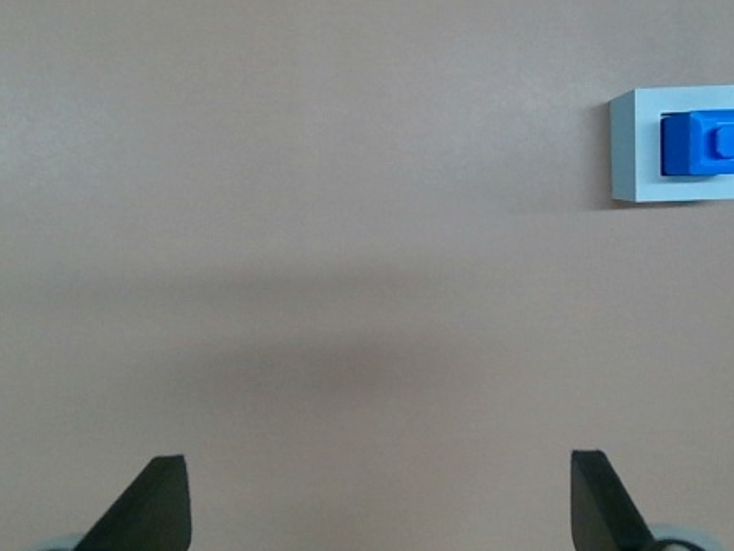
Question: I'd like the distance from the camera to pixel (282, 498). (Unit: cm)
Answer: About 65.5 cm

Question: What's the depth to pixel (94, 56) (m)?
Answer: About 0.614 m

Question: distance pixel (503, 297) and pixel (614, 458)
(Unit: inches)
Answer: About 7.4 in

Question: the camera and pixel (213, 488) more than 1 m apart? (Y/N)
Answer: N

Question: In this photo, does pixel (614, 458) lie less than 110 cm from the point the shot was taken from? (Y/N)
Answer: Y

